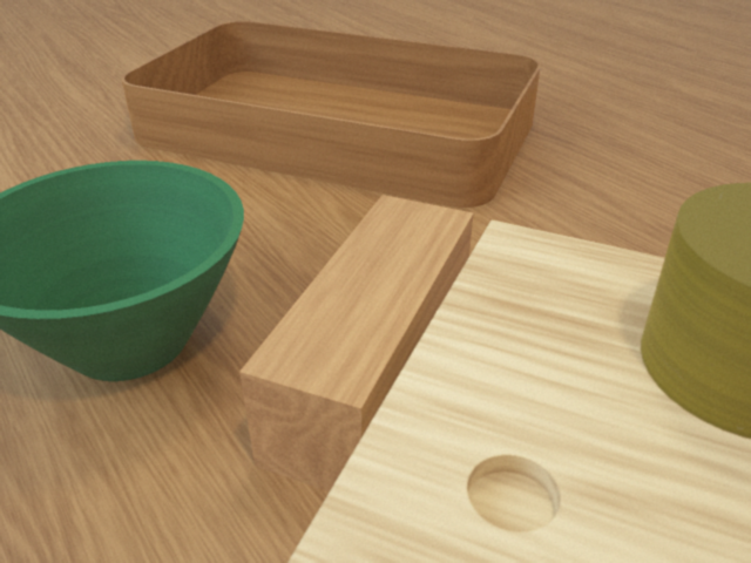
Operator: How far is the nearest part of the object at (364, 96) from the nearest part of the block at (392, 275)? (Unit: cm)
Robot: Approximately 7 cm
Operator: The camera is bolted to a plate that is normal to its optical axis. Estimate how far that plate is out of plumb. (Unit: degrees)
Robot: Approximately 37°
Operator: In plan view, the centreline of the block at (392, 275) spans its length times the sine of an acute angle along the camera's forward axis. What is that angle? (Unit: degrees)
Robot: Approximately 68°
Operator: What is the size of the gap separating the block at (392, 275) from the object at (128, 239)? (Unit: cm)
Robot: Approximately 3 cm
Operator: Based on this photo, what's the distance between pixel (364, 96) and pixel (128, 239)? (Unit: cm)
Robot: Approximately 24 cm
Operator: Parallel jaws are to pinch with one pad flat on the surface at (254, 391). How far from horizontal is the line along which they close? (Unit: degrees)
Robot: Approximately 0°
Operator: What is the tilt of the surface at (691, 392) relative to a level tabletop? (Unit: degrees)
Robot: Approximately 90°
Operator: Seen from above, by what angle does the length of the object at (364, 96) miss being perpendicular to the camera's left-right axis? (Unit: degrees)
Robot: Approximately 68°
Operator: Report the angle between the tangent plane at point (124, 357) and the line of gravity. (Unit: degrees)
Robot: Approximately 29°
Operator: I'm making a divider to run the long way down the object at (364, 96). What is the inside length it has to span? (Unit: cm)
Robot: Approximately 22 cm
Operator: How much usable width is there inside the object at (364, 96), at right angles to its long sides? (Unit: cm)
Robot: Approximately 13 cm
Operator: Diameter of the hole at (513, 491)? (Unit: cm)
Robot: Approximately 2 cm
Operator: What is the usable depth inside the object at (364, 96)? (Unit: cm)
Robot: Approximately 4 cm
